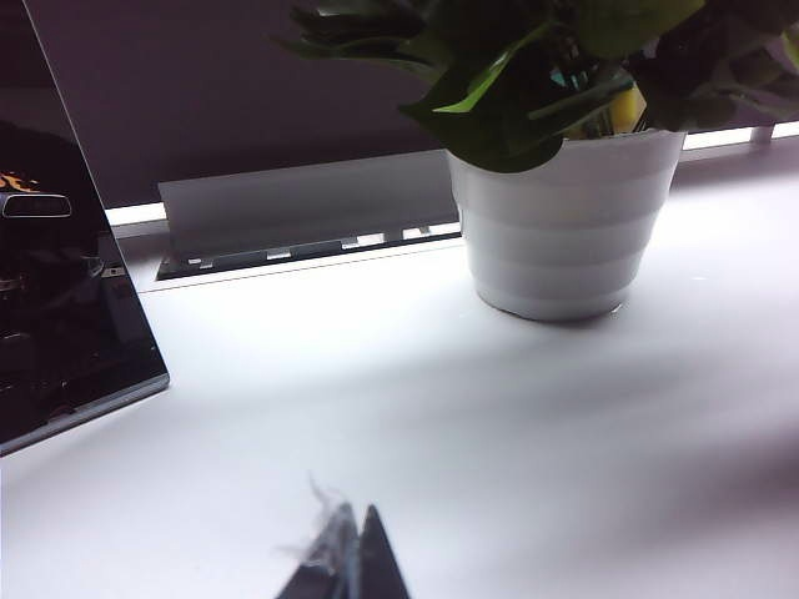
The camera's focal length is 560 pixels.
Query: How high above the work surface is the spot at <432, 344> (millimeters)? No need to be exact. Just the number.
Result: 0
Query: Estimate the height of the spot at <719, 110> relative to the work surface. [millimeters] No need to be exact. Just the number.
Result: 159
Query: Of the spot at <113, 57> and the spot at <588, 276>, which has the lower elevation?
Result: spot at <588, 276>
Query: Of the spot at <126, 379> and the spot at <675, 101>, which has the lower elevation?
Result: spot at <126, 379>
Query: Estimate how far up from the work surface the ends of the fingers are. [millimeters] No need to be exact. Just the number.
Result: 137
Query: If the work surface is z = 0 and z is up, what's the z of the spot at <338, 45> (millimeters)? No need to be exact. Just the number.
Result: 188
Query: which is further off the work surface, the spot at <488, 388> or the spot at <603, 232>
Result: spot at <603, 232>
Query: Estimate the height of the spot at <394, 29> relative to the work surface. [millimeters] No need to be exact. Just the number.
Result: 192
